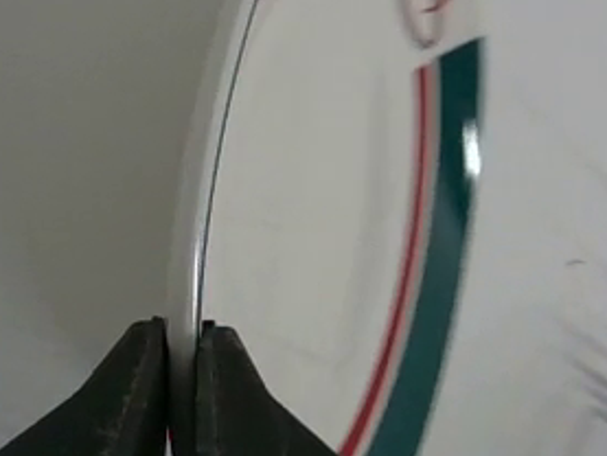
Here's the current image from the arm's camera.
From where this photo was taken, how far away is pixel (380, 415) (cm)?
26.2 cm
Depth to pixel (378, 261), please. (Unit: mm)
257 mm
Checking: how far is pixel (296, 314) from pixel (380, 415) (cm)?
5.3 cm
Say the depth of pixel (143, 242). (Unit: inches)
8.9 in
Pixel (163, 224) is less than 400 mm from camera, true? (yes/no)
Yes
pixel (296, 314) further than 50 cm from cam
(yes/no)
No
